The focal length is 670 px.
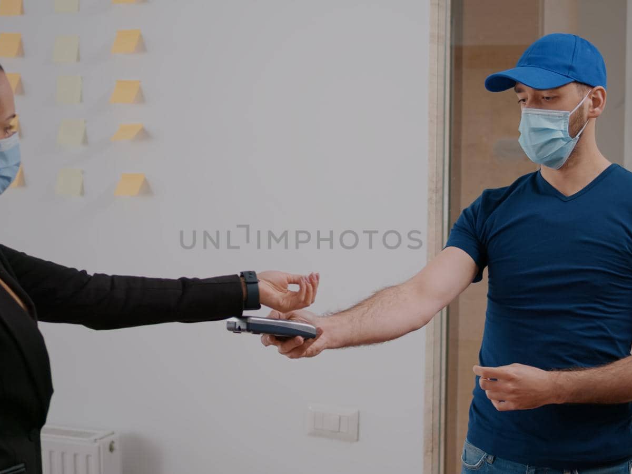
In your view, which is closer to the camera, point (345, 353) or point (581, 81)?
point (581, 81)

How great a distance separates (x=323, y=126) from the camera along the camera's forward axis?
89.5 inches

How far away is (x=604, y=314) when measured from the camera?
4.24ft

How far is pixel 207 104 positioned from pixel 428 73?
785 mm

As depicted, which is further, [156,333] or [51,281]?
[156,333]

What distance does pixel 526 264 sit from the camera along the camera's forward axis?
135 centimetres

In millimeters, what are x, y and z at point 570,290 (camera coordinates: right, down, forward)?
(490, 104, 1306)

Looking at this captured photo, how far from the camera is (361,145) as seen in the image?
2.23m

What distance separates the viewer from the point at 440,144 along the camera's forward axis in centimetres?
217

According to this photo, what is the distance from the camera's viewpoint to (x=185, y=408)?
2.47 metres

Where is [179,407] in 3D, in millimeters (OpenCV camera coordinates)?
(-504, 630, 2474)

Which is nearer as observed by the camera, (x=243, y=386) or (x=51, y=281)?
(x=51, y=281)

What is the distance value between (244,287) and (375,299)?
0.35 metres

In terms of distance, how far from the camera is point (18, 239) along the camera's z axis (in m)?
2.65

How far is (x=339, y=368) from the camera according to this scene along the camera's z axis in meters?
2.28

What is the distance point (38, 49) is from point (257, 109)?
0.94 metres

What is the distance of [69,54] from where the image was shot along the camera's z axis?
98.8 inches

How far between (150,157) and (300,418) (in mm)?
1086

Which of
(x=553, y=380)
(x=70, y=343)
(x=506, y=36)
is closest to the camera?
(x=553, y=380)

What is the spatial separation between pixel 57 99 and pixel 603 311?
209cm

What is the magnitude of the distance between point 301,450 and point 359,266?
678mm

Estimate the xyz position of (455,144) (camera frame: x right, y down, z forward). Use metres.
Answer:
(0.46, -0.30, 2.21)

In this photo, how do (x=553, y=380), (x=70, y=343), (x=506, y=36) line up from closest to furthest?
(x=553, y=380)
(x=506, y=36)
(x=70, y=343)
